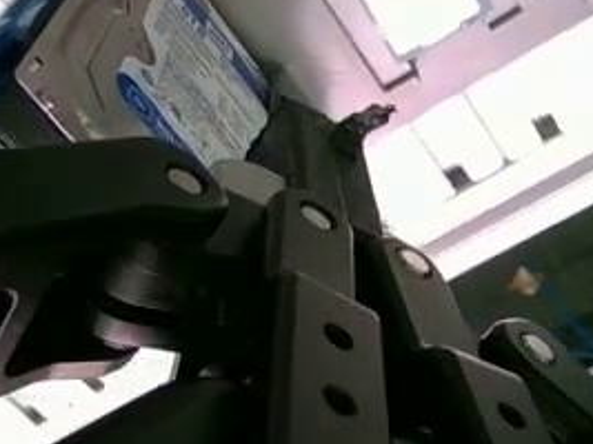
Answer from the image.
Report the depth value at pixel x=347, y=36. Give it in centimeters. A rough figure will do.
=> 31
Report the depth value at pixel x=267, y=387. Give it in centimeters. A rough figure will do.
=> 8
Report the depth value at pixel x=538, y=338. Give it in centimeters. A rough figure will do.
=> 12
Report the depth value at pixel x=41, y=52. Give it in centimeters. A rough figure will do.
=> 18
Report the depth value at pixel x=178, y=411. Give it in centimeters. A rough figure will do.
=> 8
Report the depth value at pixel x=392, y=149. Give it in centimeters. A rough figure will do.
=> 35
